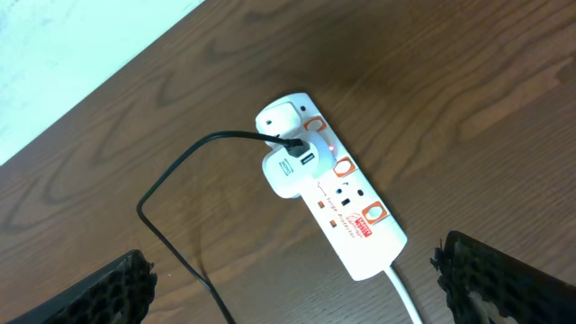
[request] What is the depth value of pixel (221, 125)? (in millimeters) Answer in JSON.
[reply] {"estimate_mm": 377}
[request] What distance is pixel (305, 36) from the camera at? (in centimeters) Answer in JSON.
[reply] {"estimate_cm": 36.5}
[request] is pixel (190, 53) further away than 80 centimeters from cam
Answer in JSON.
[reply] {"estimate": false}
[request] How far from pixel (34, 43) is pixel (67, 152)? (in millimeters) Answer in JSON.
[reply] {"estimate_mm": 164}
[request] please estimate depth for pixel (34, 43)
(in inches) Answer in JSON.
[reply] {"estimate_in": 13.7}
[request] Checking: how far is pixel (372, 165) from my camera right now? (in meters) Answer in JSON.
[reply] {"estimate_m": 0.318}
